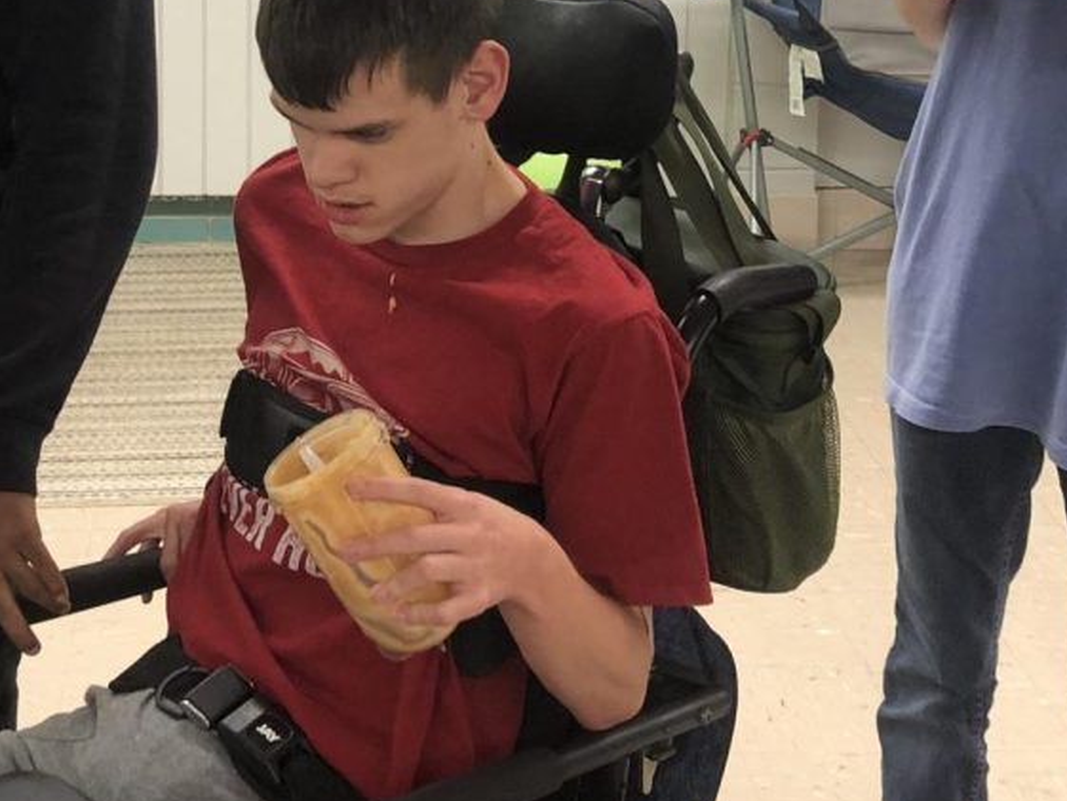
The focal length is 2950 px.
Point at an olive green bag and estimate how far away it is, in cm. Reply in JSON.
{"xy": [742, 362], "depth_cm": 235.3}
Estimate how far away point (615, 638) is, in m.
2.151
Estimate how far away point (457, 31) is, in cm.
219.7
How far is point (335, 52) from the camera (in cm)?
217.7
